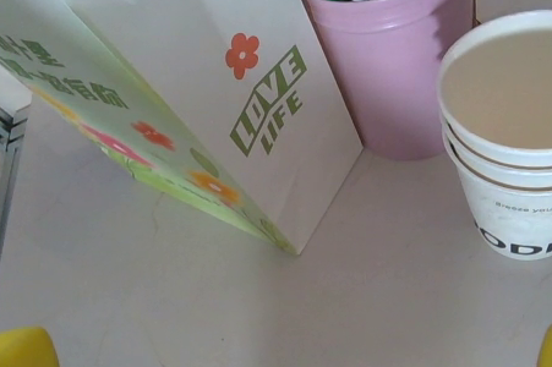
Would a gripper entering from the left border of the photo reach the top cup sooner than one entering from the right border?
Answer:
no
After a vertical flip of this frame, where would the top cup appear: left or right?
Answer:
right
